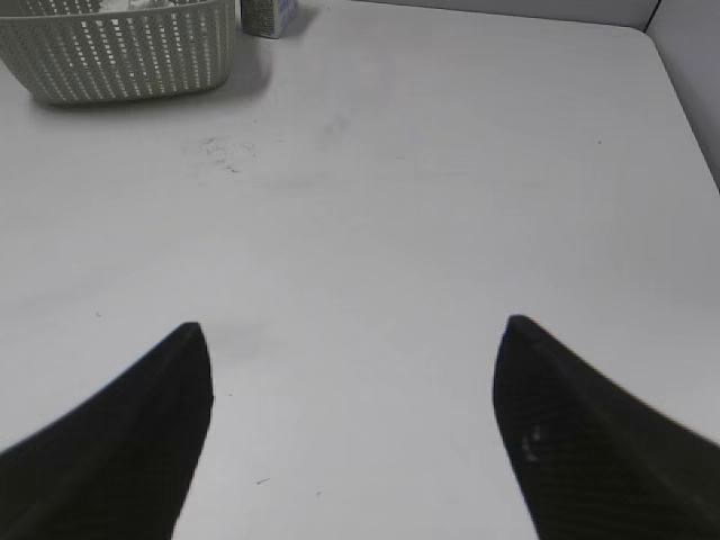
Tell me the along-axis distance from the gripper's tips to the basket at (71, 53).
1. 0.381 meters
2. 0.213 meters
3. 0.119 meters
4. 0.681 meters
1. 0.381 meters
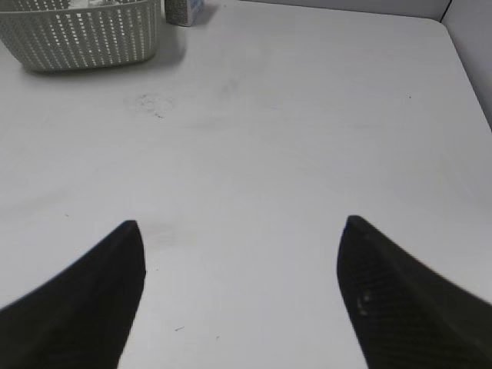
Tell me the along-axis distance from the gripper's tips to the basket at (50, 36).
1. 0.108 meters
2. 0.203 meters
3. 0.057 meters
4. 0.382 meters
4. 0.382 meters
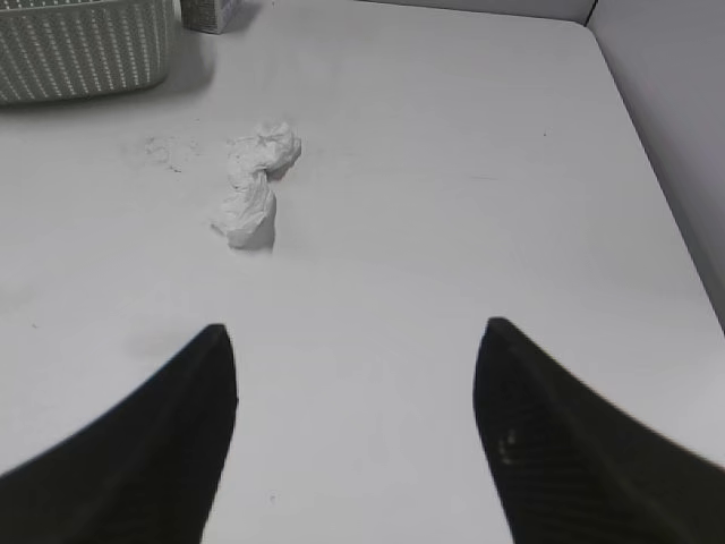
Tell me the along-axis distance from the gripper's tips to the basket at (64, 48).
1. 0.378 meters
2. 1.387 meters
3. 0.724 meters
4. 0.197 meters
1. 0.378 meters
